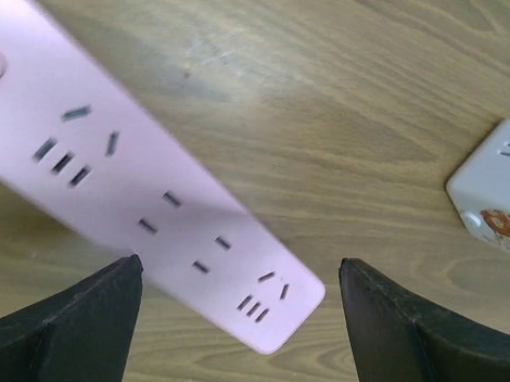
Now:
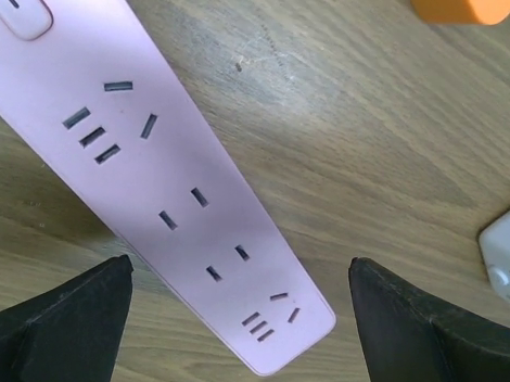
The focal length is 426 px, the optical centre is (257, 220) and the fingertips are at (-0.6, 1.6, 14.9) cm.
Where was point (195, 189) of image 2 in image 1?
[168, 192]
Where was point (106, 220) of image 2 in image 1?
[91, 237]
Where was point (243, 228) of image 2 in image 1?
[220, 221]
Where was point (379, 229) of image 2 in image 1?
[350, 197]
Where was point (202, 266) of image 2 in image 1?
[188, 262]
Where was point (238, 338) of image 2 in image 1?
[236, 323]
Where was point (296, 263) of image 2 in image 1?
[278, 244]
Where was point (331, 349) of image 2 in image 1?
[330, 318]
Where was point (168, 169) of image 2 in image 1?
[138, 180]
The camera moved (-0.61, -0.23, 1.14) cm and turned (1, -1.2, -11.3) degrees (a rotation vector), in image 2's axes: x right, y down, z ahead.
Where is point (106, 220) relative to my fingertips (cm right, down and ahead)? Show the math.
Match in image 1: (91, 237)
Lens distortion: small
With the camera's turn undone = (91, 237) rotated by (-1, 1.2, 11.3) degrees = (100, 212)
Parallax in y = 212 - 220 = -8 px, too small to triangulate
Estimated depth ~ 13.0 cm
Right of the camera = (x - centre x) * depth / focal length = (106 - 257) * 13.0 / 426 = -4.6 cm
Down from the camera = (y - centre y) * depth / focal length = (220 - 220) * 13.0 / 426 = 0.0 cm
From the fingertips = (right, down, depth) - fingertips = (-4.6, 0.0, 13.0) - (-0.6, 1.6, 14.9) = (-4.0, -1.6, -1.9) cm
Between the fingers? no
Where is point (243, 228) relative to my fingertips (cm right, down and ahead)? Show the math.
Match in image 1: (220, 221)
Lens distortion: small, but the parallax is too slight for a reliable depth
Estimated depth ~ 14.9 cm
Right of the camera = (x - centre x) * depth / focal length = (243 - 257) * 14.9 / 426 = -0.5 cm
Down from the camera = (y - centre y) * depth / focal length = (228 - 220) * 14.9 / 426 = 0.3 cm
From the fingertips = (right, down, depth) - fingertips = (-0.5, 0.3, 14.9) - (-0.6, 1.6, 14.9) = (0.1, -1.3, 0.0) cm
Between the fingers? maybe
